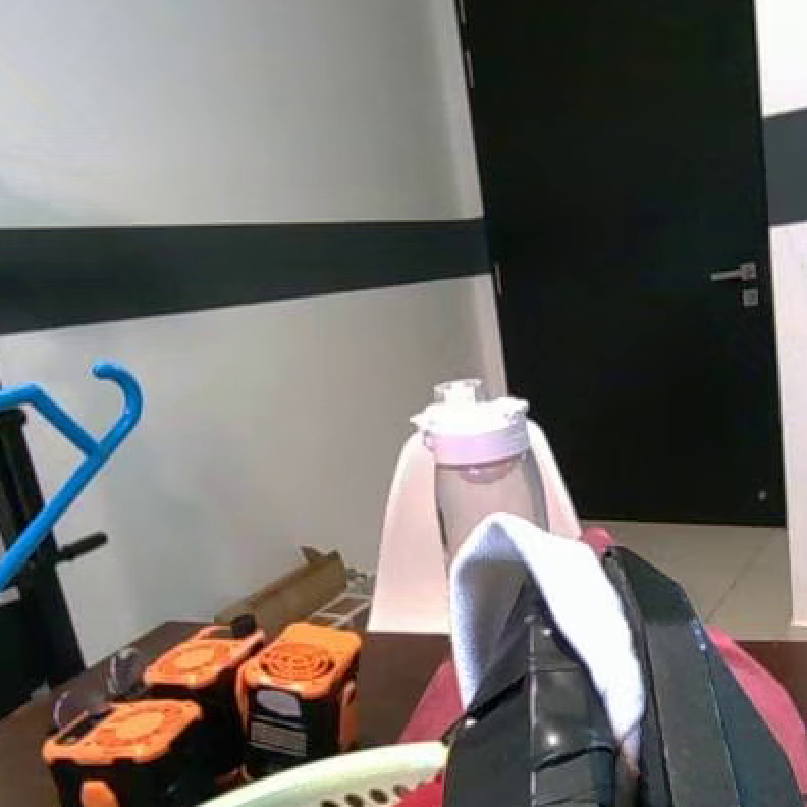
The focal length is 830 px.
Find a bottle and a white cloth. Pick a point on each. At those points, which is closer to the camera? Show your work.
Bottle: pixel (477, 439), depth ≈ 51.4 cm
White cloth: pixel (504, 551), depth ≈ 9.8 cm
Depths: 9.8 < 51.4
Closer: white cloth
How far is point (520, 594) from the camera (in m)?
0.10
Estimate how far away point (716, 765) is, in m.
0.07
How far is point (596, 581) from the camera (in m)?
0.09
